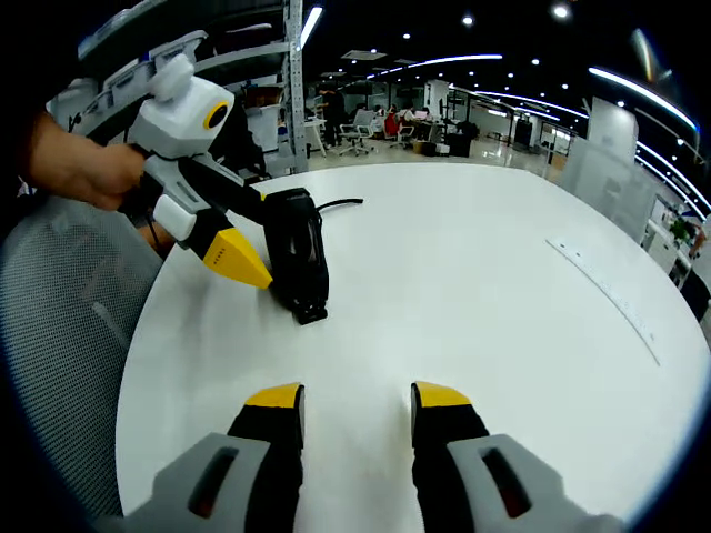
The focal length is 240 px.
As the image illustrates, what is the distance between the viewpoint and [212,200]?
19.1cm

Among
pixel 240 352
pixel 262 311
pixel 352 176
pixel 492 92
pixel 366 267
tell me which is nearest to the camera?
pixel 240 352

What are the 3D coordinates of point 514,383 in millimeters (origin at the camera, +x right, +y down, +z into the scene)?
(114, 81, 133)

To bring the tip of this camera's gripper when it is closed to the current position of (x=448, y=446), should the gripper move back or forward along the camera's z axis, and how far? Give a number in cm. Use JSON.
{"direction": "back", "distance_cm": 7.2}

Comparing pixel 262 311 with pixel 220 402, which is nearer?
pixel 220 402

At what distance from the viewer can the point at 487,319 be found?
182 millimetres

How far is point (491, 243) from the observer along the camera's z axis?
0.906ft

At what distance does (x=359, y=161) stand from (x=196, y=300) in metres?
3.71

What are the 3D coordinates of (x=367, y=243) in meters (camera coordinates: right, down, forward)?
(0.008, -0.035, 0.275)

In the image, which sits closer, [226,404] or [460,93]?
[226,404]

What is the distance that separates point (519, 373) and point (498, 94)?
7125 mm

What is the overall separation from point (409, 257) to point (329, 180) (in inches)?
12.17

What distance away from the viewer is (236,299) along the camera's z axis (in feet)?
0.67

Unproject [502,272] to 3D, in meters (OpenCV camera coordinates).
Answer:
(0.161, -0.001, 0.231)

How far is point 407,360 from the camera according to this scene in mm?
157

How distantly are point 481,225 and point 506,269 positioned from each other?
104 millimetres

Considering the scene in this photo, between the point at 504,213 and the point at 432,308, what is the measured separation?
292 mm

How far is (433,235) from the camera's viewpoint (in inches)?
11.36

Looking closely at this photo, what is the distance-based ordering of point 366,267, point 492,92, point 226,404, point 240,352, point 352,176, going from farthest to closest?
point 492,92
point 352,176
point 366,267
point 240,352
point 226,404

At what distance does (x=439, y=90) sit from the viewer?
4.35 metres

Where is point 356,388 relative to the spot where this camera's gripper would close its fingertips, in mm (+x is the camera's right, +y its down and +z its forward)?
(-7, 14, 17)

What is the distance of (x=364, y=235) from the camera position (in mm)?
288

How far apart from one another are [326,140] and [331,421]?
4.71 meters

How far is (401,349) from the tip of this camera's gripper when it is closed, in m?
0.05

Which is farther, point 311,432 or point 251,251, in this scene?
point 251,251

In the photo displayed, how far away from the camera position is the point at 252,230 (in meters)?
0.31

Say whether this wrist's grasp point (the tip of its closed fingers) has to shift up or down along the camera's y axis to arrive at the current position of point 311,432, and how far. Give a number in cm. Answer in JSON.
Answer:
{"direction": "down", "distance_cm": 3.5}
